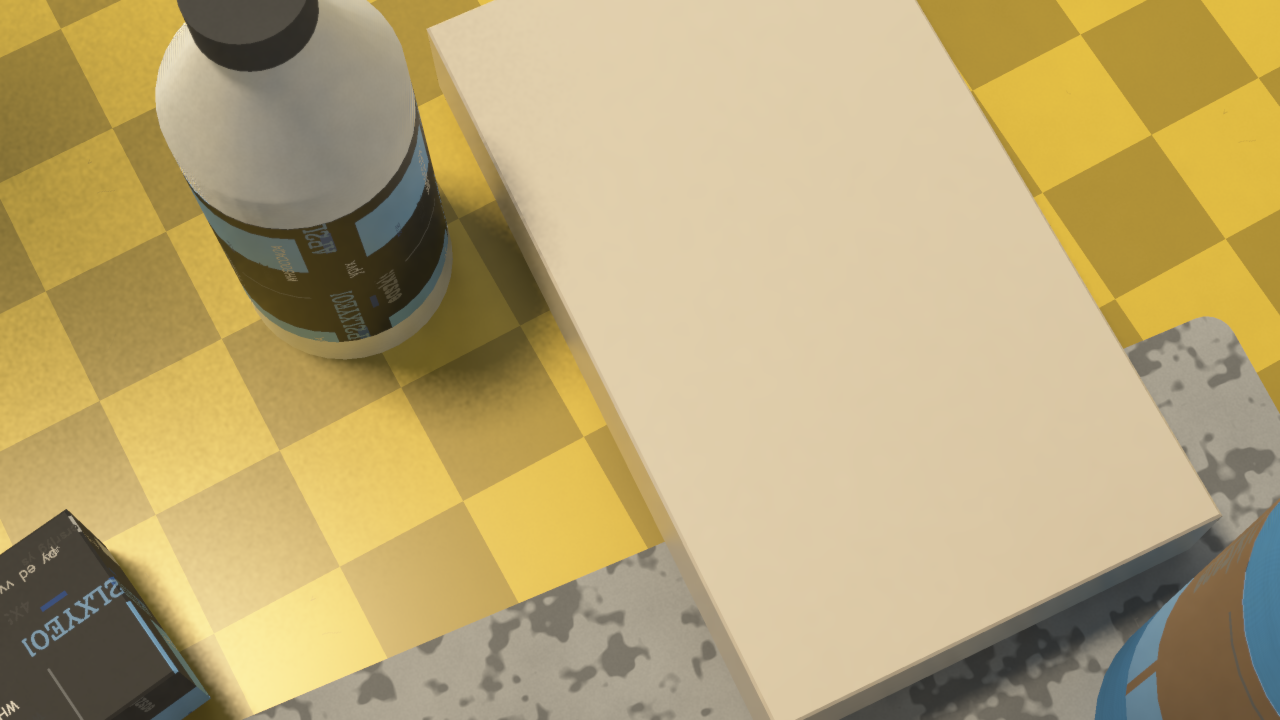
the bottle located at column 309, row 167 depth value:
0.482 metres
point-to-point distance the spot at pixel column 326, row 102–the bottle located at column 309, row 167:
0.017 metres
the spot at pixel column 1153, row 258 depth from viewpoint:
0.602 metres
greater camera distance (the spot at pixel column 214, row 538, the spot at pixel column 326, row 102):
The spot at pixel column 214, row 538
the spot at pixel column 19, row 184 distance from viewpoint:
0.614 metres
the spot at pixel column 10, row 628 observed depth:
0.524 metres
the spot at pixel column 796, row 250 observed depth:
0.561 metres
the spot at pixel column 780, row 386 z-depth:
0.548 metres
